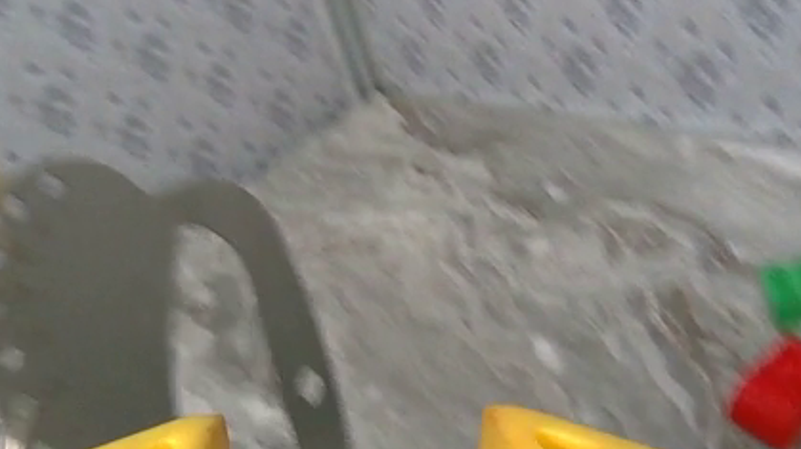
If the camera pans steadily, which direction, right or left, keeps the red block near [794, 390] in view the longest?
right
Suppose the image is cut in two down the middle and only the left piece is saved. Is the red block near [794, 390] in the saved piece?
no
